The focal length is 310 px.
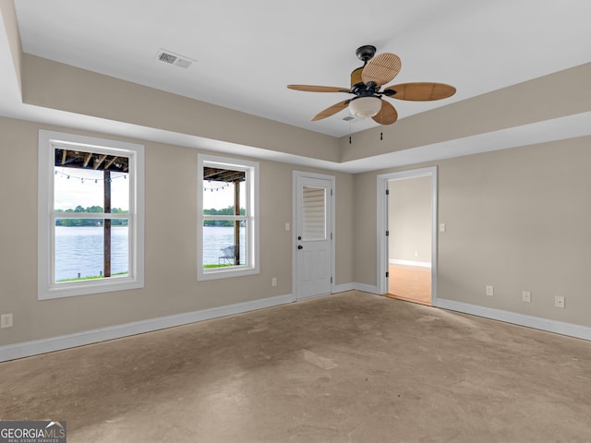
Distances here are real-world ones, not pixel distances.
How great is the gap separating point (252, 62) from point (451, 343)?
3.52m

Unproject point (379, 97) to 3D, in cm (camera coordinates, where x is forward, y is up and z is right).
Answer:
(250, 99, 67)

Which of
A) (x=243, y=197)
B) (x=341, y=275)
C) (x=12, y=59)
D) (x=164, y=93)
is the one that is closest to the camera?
(x=12, y=59)

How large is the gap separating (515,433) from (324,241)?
4.02 metres

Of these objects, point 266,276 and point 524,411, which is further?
point 266,276

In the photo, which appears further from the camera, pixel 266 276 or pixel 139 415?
pixel 266 276

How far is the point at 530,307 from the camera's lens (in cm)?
397

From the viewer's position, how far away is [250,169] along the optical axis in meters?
4.84

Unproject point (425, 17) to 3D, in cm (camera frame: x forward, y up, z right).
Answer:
(225, 147, 93)

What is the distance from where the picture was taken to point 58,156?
3381mm

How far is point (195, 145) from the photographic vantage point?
4.07 metres

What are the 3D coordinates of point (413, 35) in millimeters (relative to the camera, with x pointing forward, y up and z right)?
(2455, 1461, 924)

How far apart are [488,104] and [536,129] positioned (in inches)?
22.0

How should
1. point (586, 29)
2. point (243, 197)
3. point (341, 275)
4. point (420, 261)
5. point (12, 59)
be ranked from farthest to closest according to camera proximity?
point (420, 261) → point (341, 275) → point (243, 197) → point (586, 29) → point (12, 59)

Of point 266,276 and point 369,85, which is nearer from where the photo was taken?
point 369,85

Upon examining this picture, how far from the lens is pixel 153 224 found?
153 inches

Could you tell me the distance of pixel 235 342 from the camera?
3426mm

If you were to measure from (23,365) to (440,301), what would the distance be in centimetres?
514

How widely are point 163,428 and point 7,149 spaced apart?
118 inches

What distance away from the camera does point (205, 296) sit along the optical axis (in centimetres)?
429

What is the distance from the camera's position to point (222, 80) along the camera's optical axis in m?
3.27

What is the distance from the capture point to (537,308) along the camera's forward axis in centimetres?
391

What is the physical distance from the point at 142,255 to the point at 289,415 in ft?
8.62
